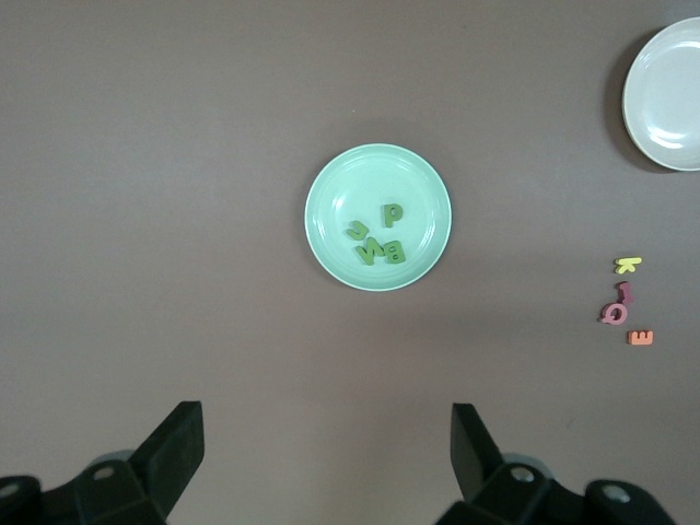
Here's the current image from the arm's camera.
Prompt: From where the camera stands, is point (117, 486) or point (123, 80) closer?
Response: Point (117, 486).

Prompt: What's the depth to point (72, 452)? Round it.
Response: 0.64 m.

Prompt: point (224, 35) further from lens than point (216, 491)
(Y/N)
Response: N.

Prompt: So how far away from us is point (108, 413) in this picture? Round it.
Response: 0.63 m.

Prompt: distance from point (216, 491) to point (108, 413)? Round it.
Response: 0.20 m.

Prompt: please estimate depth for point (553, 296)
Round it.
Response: 0.63 m.

